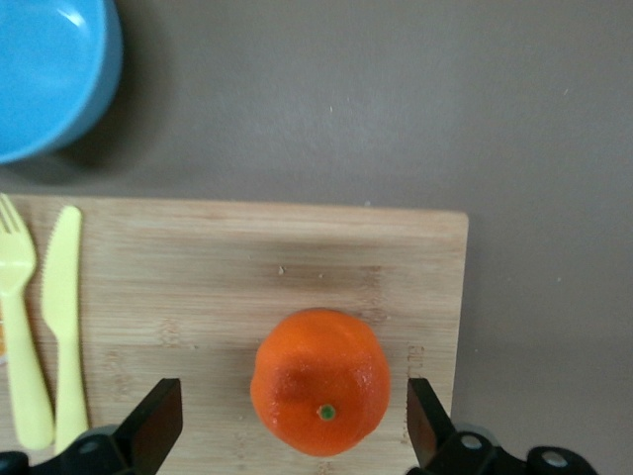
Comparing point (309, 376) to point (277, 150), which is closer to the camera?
point (309, 376)

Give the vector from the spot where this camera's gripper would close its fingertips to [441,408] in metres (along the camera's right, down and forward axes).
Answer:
(0.050, -0.008, -0.039)

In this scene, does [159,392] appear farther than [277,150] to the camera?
No

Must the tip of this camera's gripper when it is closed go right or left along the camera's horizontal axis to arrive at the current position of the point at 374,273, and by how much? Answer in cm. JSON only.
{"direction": "right", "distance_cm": 4.4}

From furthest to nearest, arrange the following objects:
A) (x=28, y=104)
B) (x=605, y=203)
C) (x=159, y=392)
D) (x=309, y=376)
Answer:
(x=605, y=203) → (x=28, y=104) → (x=309, y=376) → (x=159, y=392)

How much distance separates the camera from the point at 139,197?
23.7 cm

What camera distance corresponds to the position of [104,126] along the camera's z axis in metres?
0.23

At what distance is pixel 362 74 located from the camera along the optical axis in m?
0.23

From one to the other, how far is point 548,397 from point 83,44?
362mm

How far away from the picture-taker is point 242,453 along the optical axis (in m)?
0.25

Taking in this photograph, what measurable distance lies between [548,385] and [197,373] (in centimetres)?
23.3

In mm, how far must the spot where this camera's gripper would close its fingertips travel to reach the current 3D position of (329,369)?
27

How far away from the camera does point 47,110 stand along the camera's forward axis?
0.705 feet

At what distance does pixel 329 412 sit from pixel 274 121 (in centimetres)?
16.6

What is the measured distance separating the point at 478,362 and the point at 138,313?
220mm

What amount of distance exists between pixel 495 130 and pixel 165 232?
210mm

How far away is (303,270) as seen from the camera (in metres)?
0.23

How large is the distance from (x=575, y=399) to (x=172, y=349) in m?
0.27

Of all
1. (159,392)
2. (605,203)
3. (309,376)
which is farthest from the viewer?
(605,203)

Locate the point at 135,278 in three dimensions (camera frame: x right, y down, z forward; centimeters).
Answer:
(-11.1, 2.2, 23.0)

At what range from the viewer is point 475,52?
9.06 inches

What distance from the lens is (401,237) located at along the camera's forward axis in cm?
23.2

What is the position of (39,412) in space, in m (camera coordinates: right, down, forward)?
(-0.172, 0.104, 0.233)

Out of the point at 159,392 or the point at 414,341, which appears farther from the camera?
the point at 414,341

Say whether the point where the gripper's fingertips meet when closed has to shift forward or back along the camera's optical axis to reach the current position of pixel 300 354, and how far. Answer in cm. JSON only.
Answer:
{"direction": "forward", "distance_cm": 2.6}

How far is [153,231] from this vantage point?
0.23 metres

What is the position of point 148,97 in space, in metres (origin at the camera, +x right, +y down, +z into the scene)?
(-0.103, -0.087, 0.229)
